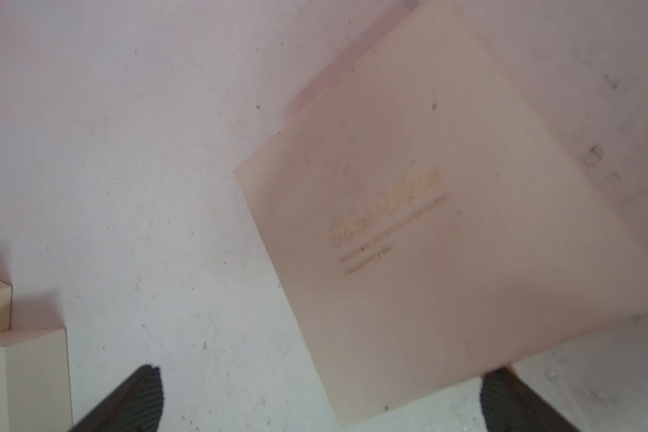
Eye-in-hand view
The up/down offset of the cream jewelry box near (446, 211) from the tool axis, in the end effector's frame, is 3.8cm up.
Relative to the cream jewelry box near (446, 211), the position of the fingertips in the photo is lower.
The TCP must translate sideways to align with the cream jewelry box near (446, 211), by 3.5cm to the right.
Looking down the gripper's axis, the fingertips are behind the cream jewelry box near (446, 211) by 2.3cm.
